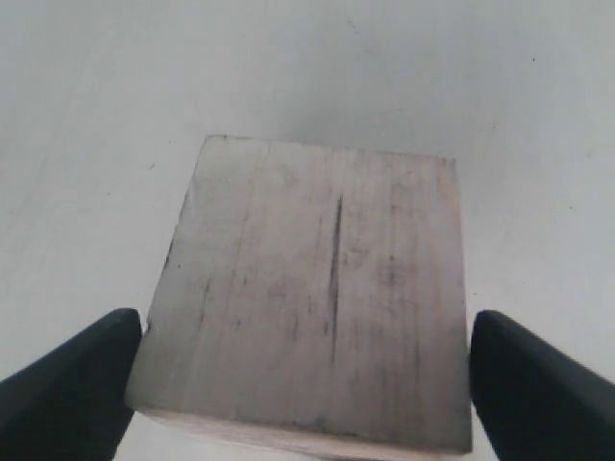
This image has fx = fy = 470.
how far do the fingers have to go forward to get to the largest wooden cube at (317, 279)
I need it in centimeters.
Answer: ~0.6 cm
